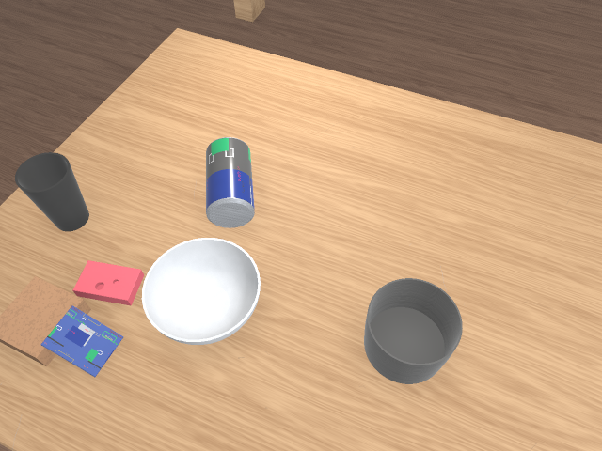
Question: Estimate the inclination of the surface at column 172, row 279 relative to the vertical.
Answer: 41 deg

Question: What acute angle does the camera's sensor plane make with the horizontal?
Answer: 35 deg

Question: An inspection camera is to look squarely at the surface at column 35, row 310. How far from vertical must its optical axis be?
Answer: 0 deg

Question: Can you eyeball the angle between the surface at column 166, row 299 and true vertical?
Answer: 45 deg

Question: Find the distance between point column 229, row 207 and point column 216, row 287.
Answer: 11 cm

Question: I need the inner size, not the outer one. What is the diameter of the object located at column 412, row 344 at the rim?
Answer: 10 cm

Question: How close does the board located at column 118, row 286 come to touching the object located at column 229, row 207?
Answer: 11 cm

